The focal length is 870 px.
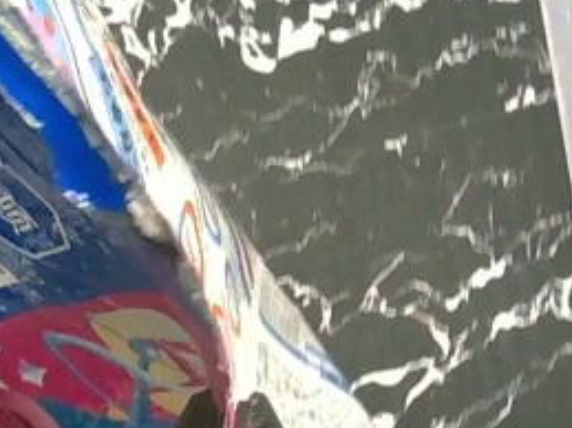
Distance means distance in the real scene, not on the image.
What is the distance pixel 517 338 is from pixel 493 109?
0.471ft

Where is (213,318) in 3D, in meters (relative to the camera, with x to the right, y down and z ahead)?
(-0.011, 0.016, 0.131)

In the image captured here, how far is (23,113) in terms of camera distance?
0.113 meters

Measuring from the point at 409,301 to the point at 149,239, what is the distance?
394 mm

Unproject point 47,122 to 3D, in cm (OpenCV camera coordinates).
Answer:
(-3.1, -1.2, 11.4)

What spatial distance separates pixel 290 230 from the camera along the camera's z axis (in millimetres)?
463

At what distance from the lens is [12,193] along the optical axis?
0.130 meters

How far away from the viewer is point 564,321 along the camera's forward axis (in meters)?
0.572

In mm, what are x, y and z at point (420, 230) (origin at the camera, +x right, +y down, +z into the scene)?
(78, 10, 509)

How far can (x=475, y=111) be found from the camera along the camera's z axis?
532mm

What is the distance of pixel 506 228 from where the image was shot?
1.787 ft

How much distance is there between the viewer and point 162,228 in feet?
0.405

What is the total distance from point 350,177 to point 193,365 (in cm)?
34.9

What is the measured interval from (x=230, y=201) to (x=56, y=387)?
0.916 feet

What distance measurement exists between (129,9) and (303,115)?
4.22 inches

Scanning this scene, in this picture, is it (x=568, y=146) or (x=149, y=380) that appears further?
(x=568, y=146)

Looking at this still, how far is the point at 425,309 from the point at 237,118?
162 millimetres

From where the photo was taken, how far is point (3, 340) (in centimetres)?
16.6

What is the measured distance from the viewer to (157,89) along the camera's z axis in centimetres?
42.6
